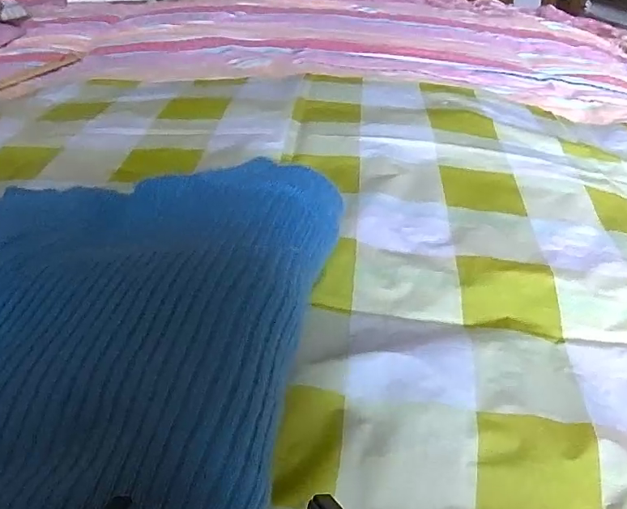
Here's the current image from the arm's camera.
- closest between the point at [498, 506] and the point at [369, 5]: point at [498, 506]
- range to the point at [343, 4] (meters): 0.911
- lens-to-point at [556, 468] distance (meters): 0.217
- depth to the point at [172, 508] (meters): 0.154
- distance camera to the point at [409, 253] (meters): 0.329
